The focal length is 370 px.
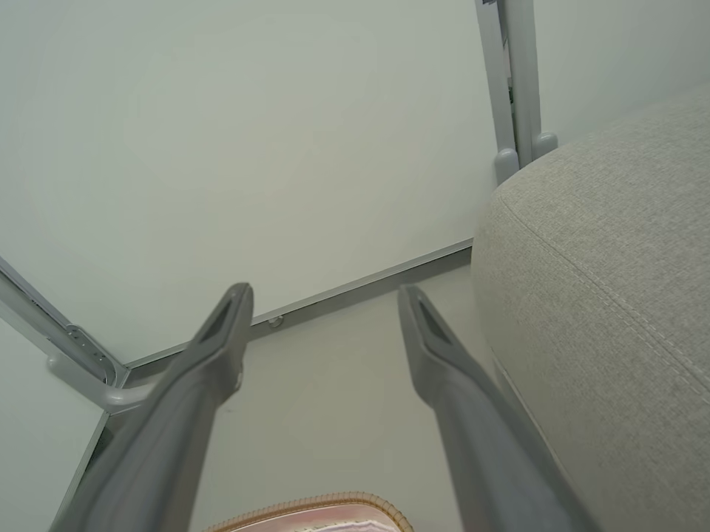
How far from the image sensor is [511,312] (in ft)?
1.213

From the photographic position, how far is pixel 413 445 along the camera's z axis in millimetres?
564

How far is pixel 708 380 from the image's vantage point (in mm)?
206

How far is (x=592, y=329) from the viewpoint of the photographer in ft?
0.894

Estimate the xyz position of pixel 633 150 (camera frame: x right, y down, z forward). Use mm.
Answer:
(242, -101, 336)

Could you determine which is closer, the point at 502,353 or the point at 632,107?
the point at 502,353

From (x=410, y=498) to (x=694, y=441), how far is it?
393 mm

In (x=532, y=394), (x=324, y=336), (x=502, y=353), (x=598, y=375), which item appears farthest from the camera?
(x=324, y=336)

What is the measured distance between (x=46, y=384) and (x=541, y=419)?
0.809m

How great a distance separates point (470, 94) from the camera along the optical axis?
61.3 cm

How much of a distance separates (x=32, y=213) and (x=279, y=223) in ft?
1.521

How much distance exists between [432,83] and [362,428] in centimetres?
57.6

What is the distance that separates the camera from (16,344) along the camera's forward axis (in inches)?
22.99

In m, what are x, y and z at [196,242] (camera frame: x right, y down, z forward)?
(-0.313, -0.046, 0.688)

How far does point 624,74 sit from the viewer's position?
62.8cm

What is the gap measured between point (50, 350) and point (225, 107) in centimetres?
58.7

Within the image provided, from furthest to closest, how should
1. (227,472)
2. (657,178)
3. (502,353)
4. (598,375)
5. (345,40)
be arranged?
(227,472), (345,40), (502,353), (657,178), (598,375)

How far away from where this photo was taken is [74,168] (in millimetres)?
571

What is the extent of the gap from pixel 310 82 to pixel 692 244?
20.02 inches

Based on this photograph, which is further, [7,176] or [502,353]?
[7,176]

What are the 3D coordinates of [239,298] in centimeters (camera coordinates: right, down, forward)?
(-3.2, 0.9, 9.8)

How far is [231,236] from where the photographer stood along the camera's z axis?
0.692m

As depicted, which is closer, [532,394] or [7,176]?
[532,394]
